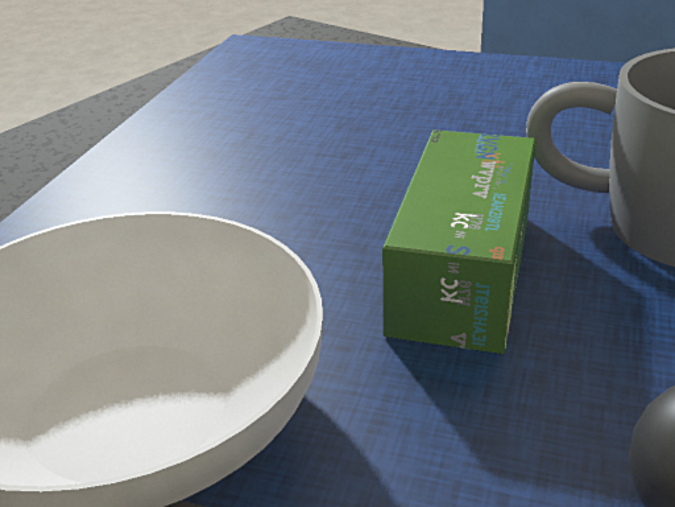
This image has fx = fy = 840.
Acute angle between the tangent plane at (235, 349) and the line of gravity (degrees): 65
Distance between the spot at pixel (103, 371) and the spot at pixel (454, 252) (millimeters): 122
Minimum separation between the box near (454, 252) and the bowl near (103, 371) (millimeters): 26
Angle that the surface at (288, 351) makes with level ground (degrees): 41
